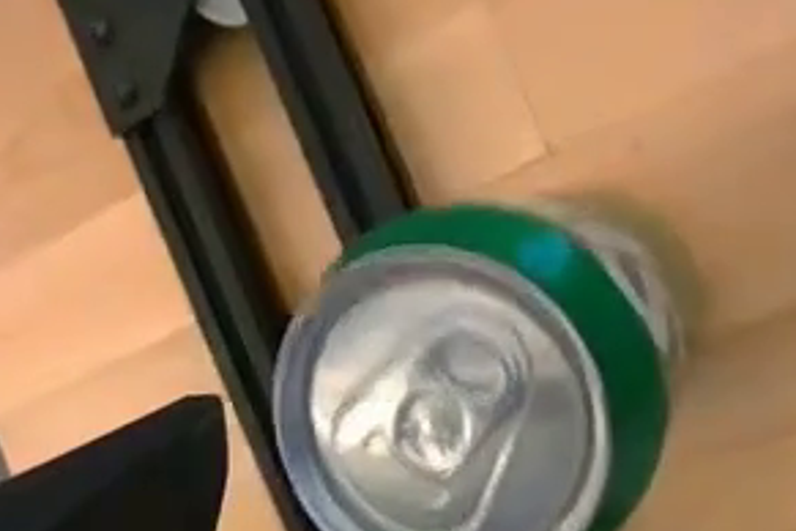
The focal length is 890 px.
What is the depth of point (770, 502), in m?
0.238
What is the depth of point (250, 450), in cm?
27.5
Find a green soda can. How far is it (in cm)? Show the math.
Position in the image: (444, 425)
Edges: (272, 399), (668, 399)
Span in pixels = 668 - 272 = 396 px
Real span ≈ 6.5 cm
Distance from the camera = focal length * real span / span in pixels = 890 * 6.5 / 396 = 14.6 cm
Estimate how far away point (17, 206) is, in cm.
31.6
